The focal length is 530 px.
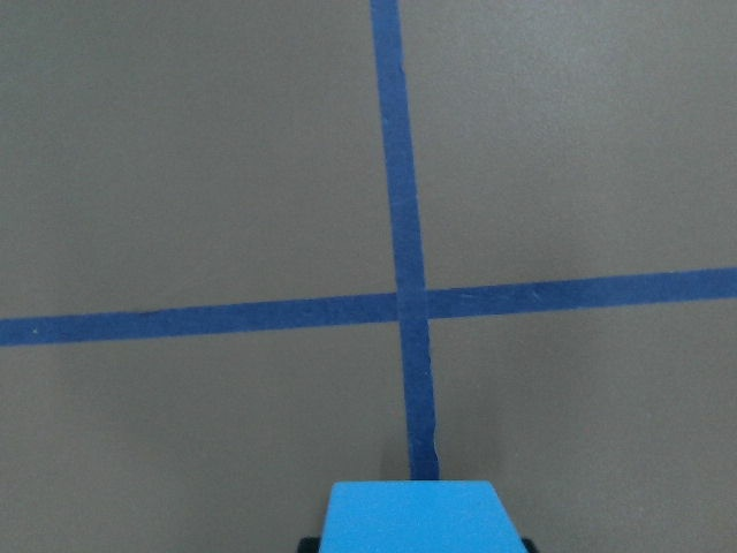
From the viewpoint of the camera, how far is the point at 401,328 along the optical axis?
183 millimetres

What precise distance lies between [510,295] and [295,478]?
9.7cm

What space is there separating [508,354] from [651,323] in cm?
4.8

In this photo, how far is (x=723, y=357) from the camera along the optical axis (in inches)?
6.88

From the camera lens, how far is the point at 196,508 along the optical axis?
185 mm

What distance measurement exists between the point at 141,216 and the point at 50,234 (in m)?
0.04

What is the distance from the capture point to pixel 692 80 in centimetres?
18.1

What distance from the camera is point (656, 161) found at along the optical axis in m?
0.18

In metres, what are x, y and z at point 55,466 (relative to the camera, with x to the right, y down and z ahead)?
(-0.112, 0.069, 0.190)

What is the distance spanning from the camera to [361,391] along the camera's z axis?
0.601 feet

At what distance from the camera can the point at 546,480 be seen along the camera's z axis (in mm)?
177

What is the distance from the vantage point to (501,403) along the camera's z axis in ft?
0.59

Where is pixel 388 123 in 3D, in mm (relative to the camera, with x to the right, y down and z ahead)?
(7, -53, 188)

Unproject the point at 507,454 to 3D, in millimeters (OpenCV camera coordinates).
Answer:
(46, 60, 178)

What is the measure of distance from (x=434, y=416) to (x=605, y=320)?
0.07 metres

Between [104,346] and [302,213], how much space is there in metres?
0.09

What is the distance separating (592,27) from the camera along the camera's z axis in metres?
0.18

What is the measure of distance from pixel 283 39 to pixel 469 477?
167mm
